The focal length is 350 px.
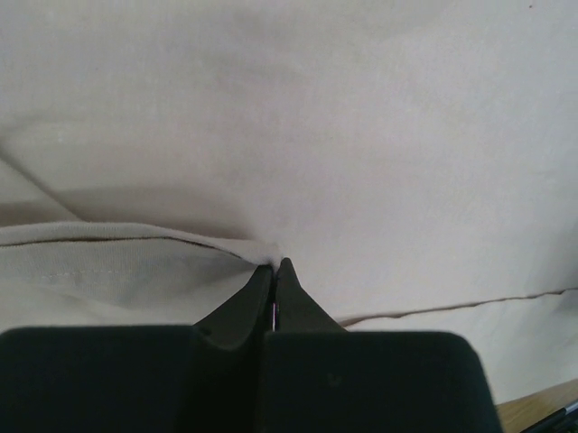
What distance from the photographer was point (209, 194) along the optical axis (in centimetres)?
15.8

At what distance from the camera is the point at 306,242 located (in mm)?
188

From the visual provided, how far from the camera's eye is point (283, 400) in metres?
0.029

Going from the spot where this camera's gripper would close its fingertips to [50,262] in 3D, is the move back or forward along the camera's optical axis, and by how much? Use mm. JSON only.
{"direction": "back", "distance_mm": 24}

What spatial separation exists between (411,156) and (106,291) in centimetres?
16.5

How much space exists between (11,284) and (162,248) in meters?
0.054

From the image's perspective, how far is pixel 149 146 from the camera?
14.1 cm

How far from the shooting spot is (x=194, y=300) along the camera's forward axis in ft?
0.508

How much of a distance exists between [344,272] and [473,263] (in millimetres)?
113

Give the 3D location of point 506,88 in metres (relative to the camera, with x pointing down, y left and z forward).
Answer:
(-0.079, -0.129, 0.210)

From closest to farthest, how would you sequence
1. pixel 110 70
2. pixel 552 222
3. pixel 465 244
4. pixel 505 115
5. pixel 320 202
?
pixel 110 70
pixel 320 202
pixel 505 115
pixel 465 244
pixel 552 222

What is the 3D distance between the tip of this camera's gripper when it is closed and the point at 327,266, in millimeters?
58

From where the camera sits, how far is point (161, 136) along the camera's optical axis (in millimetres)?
142

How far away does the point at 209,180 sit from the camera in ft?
0.512

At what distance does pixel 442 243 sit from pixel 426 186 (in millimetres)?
46

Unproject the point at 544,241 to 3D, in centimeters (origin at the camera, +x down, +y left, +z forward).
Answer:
(1.7, -20.6, 28.4)

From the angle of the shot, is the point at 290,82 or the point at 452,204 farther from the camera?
the point at 452,204

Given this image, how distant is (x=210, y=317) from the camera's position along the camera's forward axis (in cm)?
8.6

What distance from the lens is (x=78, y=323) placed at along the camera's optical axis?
0.478 feet

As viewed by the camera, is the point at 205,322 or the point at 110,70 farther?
the point at 110,70

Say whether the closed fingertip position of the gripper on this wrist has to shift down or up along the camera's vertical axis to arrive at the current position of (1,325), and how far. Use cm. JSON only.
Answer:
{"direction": "down", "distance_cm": 2.3}

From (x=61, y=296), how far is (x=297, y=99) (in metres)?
0.126

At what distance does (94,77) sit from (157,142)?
31mm

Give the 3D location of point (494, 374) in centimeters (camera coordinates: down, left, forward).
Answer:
(14.5, -19.2, 33.0)

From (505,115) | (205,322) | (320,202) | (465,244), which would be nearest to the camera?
(205,322)

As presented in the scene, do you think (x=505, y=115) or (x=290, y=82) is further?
(x=505, y=115)

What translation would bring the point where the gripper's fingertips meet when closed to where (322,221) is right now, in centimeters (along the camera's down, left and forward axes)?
(-1.8, -2.3, 3.9)
